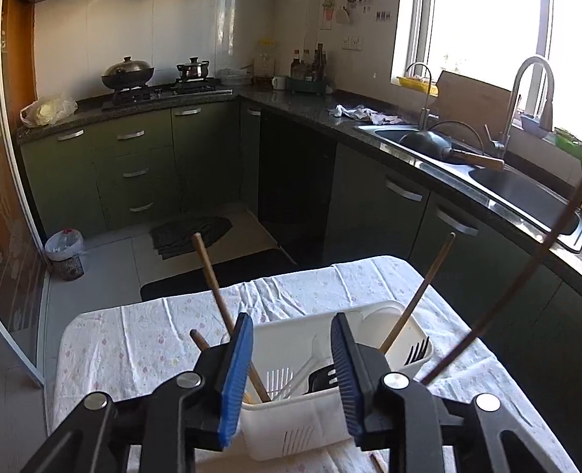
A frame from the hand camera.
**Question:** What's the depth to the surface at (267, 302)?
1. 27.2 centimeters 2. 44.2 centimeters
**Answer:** 2.

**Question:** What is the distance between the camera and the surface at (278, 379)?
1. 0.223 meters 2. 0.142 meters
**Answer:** 1.

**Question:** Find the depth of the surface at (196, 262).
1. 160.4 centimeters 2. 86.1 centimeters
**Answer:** 1.

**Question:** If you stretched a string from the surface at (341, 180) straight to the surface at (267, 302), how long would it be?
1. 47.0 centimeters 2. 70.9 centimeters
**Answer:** 2.

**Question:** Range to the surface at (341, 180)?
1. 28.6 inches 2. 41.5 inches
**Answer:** 2.

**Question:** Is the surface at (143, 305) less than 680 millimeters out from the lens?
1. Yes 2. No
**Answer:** 1.

